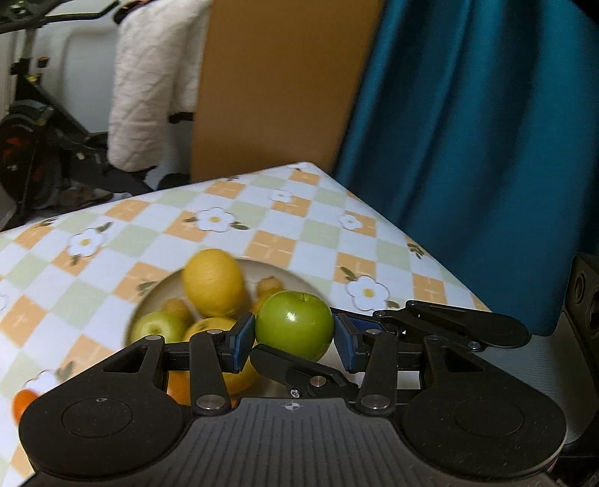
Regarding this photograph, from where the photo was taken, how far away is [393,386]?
2.57 inches

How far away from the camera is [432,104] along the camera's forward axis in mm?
413

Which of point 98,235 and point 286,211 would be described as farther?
point 286,211

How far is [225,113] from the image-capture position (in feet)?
1.603

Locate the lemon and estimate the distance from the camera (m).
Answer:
(213, 283), 0.222 m

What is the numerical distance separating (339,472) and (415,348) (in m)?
0.067

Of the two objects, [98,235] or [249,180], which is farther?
[249,180]

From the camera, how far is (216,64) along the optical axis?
1.368ft

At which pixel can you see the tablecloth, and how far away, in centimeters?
[262,213], 39.1 centimeters

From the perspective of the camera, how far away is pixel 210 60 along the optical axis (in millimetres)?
410

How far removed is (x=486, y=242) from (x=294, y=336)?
0.435 metres

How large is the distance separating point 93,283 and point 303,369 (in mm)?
256

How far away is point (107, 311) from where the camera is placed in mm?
227

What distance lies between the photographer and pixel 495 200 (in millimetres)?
374

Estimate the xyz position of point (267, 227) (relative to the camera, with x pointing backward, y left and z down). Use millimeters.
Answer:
(-372, 35, -35)

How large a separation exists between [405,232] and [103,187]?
0.996 metres

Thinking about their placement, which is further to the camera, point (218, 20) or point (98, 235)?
point (218, 20)

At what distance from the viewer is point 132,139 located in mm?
571

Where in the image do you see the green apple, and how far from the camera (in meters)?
[295, 325], 0.134 meters

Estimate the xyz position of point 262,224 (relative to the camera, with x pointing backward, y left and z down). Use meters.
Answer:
(-0.374, 0.041, -0.039)
